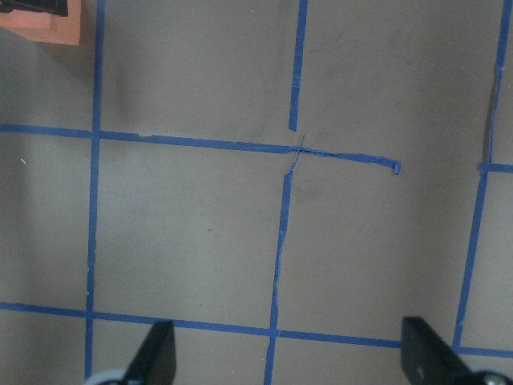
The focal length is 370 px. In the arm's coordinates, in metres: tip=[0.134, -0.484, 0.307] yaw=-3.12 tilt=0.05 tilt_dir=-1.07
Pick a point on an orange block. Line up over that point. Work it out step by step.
Orange block: pixel (36, 27)
Going straight down, the gripper lands at: (276, 225)
Offset right in the picture ≈ -0.252 m
Offset up in the picture ≈ 0.227 m
Picture right, in the arm's axes = (cos(yaw), sin(yaw)) = (cos(-3.12), sin(-3.12)) = (-1.000, -0.022)
Picture up, in the arm's axes = (-sin(yaw), cos(yaw)) = (0.022, -1.000)
Move = offset right × picture right + offset up × picture up = -0.252 × (-1.000, -0.022) + 0.227 × (0.022, -1.000) = (0.257, -0.221) m
New position = tip + move = (0.134, -0.484) + (0.257, -0.221) = (0.391, -0.705) m
Length of the move = √(0.257² + (-0.221)²) = 0.339 m
Lined up before moving (within 0.02 m)? 0.339 ≥ 0.02, so no
